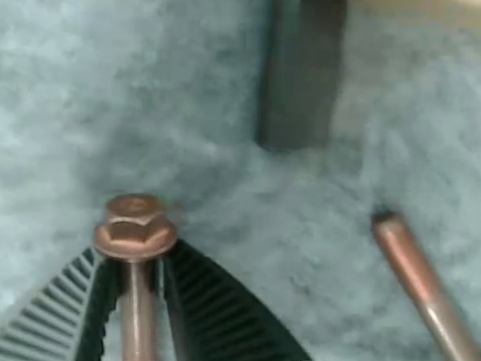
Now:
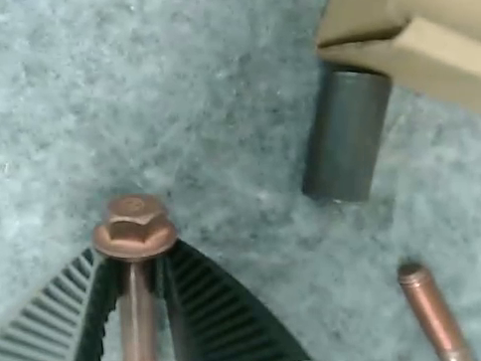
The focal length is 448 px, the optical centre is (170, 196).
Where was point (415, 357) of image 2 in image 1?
[391, 307]
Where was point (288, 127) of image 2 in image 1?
[237, 67]
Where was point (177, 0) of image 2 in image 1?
out of view
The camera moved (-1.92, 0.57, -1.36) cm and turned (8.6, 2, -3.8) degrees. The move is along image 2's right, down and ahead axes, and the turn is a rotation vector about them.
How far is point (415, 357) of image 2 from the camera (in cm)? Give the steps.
In image 1: (391, 307)
Lens distortion: small
Without the rotation = (391, 307) rotated by (-8.6, -2, 3.8) degrees = (373, 394)
Shift in x = 373 − 415 = -42 px
Pixels from centre = 373 − 170 = 203 px
Depth = (focal length × move right − pixels from centre × move ahead) / shift = (448 × (-1.92) − 203 × (-1.36)) / (-42) = (-860.16 − (-276.08)) / (-42) = -584.08 / (-42) = 13.9 cm
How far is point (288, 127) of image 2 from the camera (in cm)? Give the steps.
In image 1: (237, 67)
Lens distortion: small
Without the rotation = (237, 67) rotated by (-8.6, -2, 3.8) degrees = (225, 142)
Shift in x = 225 − 288 = -63 px
Pixels from centre = 225 − 170 = 55 px
Depth = (focal length × move right − pixels from centre × move ahead) / shift = (448 × (-1.92) − 55 × (-1.36)) / (-63) = (-860.16 − (-74.8)) / (-63) = -785.36 / (-63) = 12.5 cm
